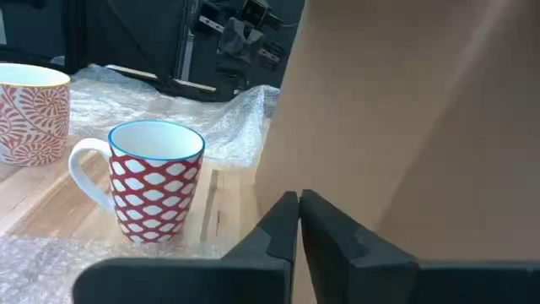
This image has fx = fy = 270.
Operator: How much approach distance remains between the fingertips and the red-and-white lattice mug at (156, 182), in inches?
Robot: 4.3in.
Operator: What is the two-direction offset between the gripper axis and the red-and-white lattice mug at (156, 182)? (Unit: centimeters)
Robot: Left 10.7cm, down 4.8cm.
